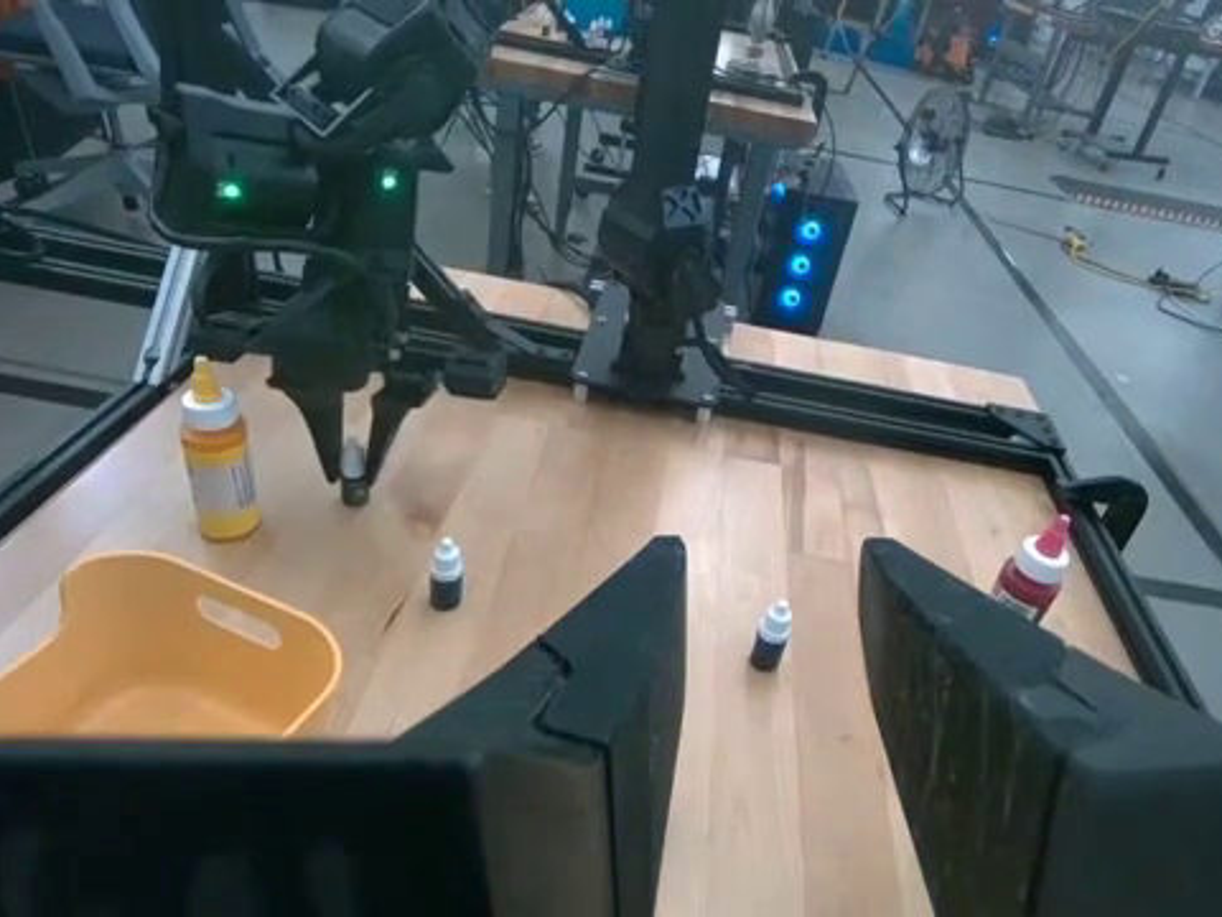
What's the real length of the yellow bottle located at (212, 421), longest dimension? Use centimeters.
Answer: 11.1 cm.
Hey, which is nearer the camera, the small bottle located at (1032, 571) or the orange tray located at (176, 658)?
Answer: The orange tray.
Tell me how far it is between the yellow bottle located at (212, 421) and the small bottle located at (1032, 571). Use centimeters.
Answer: 47.8 cm.
